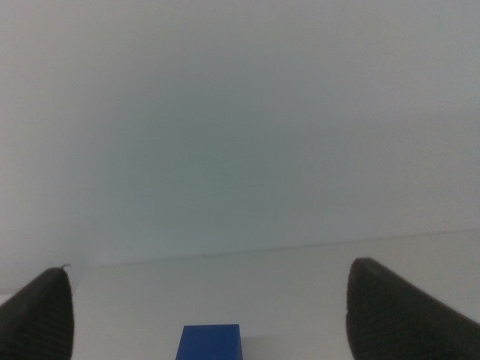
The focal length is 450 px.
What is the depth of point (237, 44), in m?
0.566
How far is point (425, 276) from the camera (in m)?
0.536
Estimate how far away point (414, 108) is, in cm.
58.8
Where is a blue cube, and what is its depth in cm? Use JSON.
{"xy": [209, 343], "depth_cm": 38.2}
